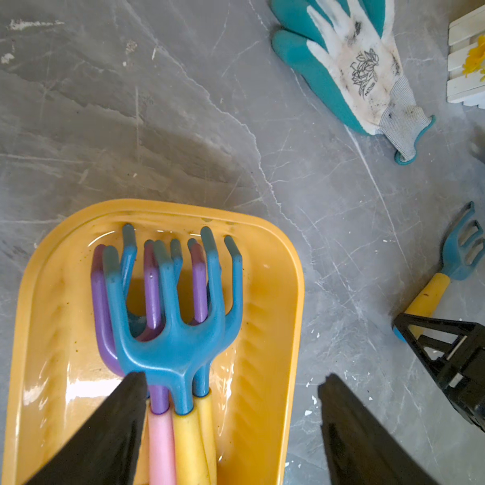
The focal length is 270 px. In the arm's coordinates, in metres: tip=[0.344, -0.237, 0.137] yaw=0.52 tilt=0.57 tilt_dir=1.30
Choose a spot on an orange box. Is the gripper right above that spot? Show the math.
Orange box: at (62, 381)
Going straight down, the gripper lands at: (171, 309)
Error right in the picture ≈ -0.067 m
Error up in the picture ≈ -0.051 m
Picture right, in the arm's axes = (cos(yaw), sin(yaw)) = (cos(0.52), sin(0.52)) = (0.868, 0.497)
Picture up, in the arm's axes = (-sin(yaw), cos(yaw)) = (-0.497, 0.868)
Move = error right × picture right + error up × picture up = -0.067 × (0.868, 0.497) + (-0.051) × (-0.497, 0.868) = (-0.033, -0.078) m
Goal = tip + move = (0.344, -0.237) + (-0.033, -0.078) = (0.311, -0.315) m
Distance to move = √((-0.033)² + (-0.078)²) = 0.085 m
Lined up (within 0.02 m)? 0.085 ≥ 0.02, so no
